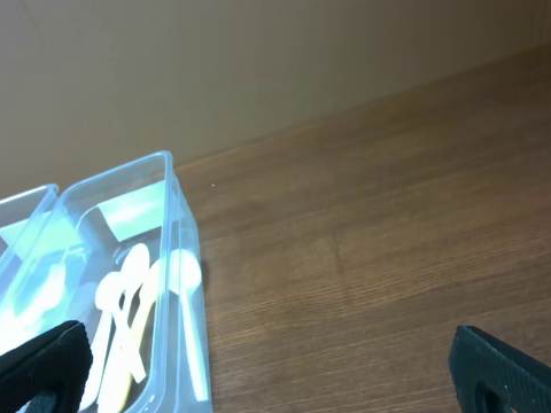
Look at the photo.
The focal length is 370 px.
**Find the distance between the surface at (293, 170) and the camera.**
~49.9 cm

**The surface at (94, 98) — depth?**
~55.6 cm

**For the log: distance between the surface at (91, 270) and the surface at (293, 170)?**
~27.8 cm

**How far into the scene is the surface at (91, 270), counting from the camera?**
~43.2 cm

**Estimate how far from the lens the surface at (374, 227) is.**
~36.5 cm

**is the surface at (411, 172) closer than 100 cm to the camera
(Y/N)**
Y

